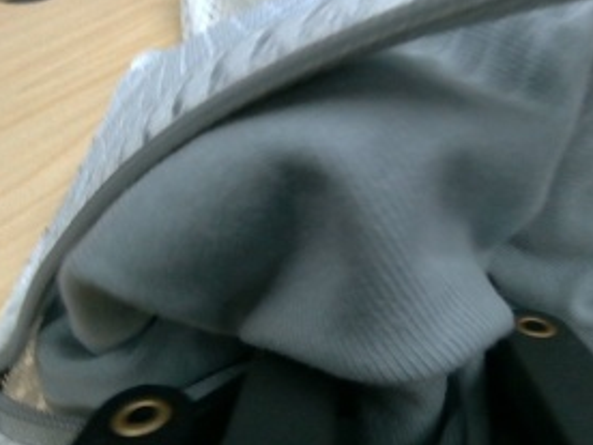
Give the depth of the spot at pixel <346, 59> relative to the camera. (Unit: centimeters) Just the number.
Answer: 6.8
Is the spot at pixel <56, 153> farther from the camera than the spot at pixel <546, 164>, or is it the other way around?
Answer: spot at pixel <56, 153>
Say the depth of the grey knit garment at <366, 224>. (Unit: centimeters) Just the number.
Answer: 6.2
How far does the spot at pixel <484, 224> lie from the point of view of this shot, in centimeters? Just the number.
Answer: 7.1
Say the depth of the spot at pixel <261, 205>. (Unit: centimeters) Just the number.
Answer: 6.8
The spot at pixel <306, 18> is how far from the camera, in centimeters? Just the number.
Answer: 7.3
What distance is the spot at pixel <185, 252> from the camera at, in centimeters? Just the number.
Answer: 7.3
